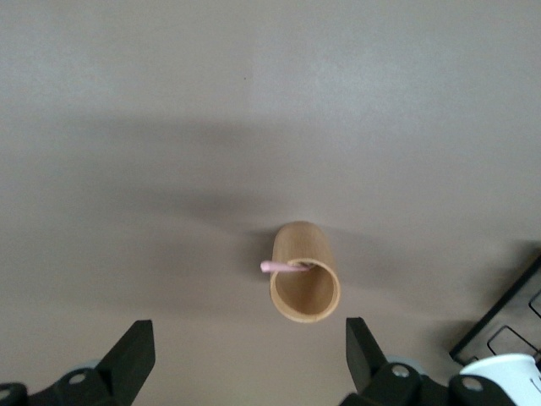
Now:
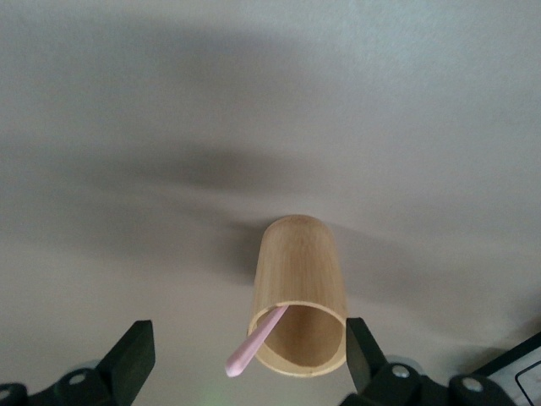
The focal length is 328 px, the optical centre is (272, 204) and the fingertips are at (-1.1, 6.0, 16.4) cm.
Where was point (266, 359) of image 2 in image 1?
[282, 309]
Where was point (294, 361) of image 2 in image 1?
[303, 312]
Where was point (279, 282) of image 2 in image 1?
[288, 255]
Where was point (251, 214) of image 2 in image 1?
[261, 224]
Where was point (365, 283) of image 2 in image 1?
[353, 271]
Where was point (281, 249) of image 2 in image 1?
[288, 239]
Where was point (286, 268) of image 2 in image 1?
[292, 245]
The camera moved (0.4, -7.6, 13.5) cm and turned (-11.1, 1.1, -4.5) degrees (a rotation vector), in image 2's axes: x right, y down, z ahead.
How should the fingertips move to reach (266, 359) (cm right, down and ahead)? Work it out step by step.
Same point in image 1: (282, 309)
Lens distortion: small
With the camera's turn undone = (282, 309) rotated by (11.1, -1.1, 4.5) degrees = (270, 242)
Parallax in y = 242 - 359 = -117 px
Pixels from centre = 242 - 204 = 38 px
Depth = (focal length * move down - pixels from centre * move ahead) / parallax = (328 * (-7.6) - 38 * 13.5) / (-117) = (-2492.8 - 513) / (-117) = -3005.8 / (-117) = 25.7 cm
Right of the camera = (x - centre x) * depth / focal length = (266 - 272) * 25.7 / 328 = -0.5 cm
Down from the camera = (y - centre y) * depth / focal length = (359 - 204) * 25.7 / 328 = 12.1 cm
Offset = (right, down, depth) - fingertips = (-0.5, 12.1, 25.7) - (-1.1, 6.0, 16.4) = (0.6, 6.1, 9.3) cm
Between the fingers? no
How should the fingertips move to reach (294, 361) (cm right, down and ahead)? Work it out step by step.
Same point in image 1: (303, 312)
Lens distortion: small
With the camera's turn undone = (303, 312) rotated by (11.1, -1.1, 4.5) degrees = (290, 247)
Parallax in y = 247 - 361 = -114 px
Pixels from centre = 247 - 204 = 43 px
Depth = (focal length * move down - pixels from centre * move ahead) / parallax = (328 * (-7.6) - 43 * 13.5) / (-114) = (-2492.8 - 580.5) / (-114) = -3073.3 / (-114) = 27.0 cm
Right of the camera = (x - centre x) * depth / focal length = (294 - 272) * 27.0 / 328 = 1.8 cm
Down from the camera = (y - centre y) * depth / focal length = (361 - 204) * 27.0 / 328 = 12.9 cm
Offset = (right, down, depth) - fingertips = (1.8, 12.9, 27.0) - (-1.1, 6.0, 16.4) = (2.9, 6.9, 10.6) cm
Between the fingers? no
